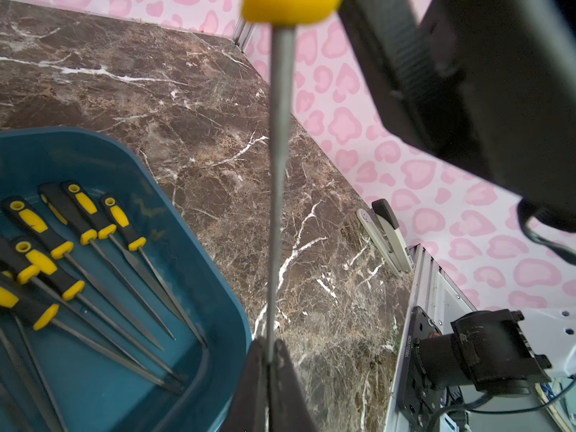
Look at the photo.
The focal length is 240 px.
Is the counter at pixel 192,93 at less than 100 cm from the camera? Yes.
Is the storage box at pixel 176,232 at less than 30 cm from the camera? Yes.
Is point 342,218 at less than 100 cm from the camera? Yes.
